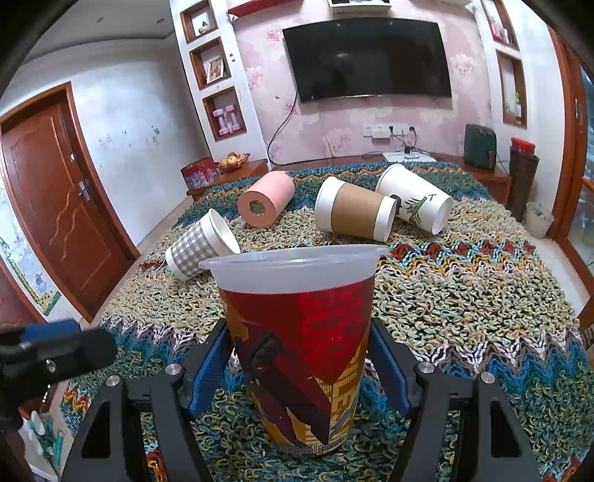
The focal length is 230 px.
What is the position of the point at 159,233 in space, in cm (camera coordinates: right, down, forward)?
(-150.1, -30.2, 210.1)

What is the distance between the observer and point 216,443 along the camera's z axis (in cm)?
12.5

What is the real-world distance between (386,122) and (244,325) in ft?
5.549

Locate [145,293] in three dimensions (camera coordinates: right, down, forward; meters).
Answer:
(-0.233, 0.048, 0.285)

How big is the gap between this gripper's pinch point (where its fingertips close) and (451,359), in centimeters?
12.3

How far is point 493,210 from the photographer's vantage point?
0.843 ft

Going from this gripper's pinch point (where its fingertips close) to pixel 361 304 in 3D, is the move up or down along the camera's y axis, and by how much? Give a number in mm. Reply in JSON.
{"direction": "up", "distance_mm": 20}

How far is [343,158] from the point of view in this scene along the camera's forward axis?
1497 millimetres

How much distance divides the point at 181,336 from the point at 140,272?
0.221 m

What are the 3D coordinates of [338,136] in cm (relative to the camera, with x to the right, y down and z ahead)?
(26.6, -89.6, 145.2)

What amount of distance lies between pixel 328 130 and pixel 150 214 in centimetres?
198.4

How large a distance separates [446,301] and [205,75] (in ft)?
6.377

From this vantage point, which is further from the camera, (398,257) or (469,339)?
(398,257)

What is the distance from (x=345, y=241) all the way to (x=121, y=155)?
8.149 ft

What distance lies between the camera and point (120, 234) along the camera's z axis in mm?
1659

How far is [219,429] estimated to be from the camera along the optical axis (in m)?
0.135

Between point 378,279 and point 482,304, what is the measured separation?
0.112 m

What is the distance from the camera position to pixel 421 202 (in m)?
0.227

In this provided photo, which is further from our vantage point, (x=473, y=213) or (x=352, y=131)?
(x=352, y=131)

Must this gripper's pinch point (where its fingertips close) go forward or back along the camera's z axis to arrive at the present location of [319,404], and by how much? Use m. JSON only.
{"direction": "back", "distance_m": 0.044}

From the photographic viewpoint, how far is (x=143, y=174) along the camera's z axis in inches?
74.97

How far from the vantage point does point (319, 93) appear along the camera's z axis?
1224 millimetres

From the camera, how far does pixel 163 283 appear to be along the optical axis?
299 mm

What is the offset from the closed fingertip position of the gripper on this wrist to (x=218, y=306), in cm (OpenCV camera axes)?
(-9.1, 1.2, 10.9)

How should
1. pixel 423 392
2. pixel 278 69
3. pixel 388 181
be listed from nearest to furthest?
pixel 423 392
pixel 388 181
pixel 278 69

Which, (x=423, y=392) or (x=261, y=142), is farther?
(x=261, y=142)

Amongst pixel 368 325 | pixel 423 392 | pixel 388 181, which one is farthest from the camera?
pixel 388 181
